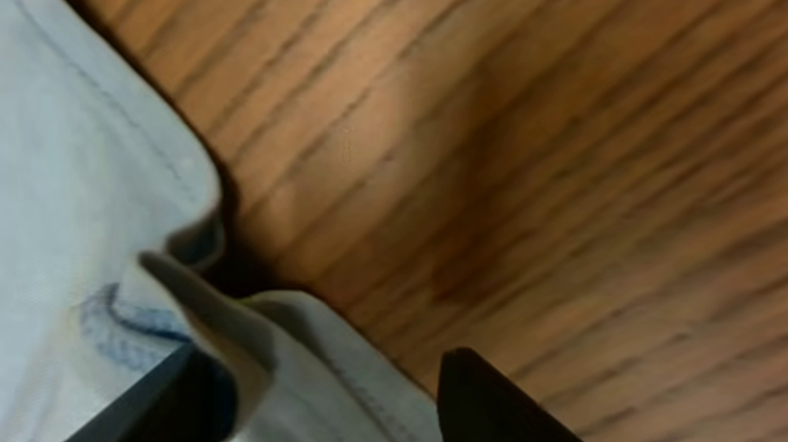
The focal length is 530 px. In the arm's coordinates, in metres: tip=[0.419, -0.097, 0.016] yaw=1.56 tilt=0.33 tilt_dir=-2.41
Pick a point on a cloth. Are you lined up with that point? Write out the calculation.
Cloth: at (10, 172)
Where the gripper would land: (345, 320)
Gap right in the picture ≈ -0.086 m
Gap up in the picture ≈ 0.029 m
Picture right, in the arm's axes = (cos(yaw), sin(yaw)) = (cos(1.56), sin(1.56)) = (0.011, 1.000)
Picture up, in the arm's axes = (-sin(yaw), cos(yaw)) = (-1.000, 0.011)
Move = gap right × picture right + gap up × picture up = -0.086 × (0.011, 1.000) + 0.029 × (-1.000, 0.011) = (-0.030, -0.086) m
Target = tip + move = (0.419, -0.097) + (-0.030, -0.086) = (0.389, -0.183) m
Distance to move = √((-0.030)² + (-0.086)²) = 0.091 m
Lined up (within 0.02 m)? 0.091 ≥ 0.02, so no
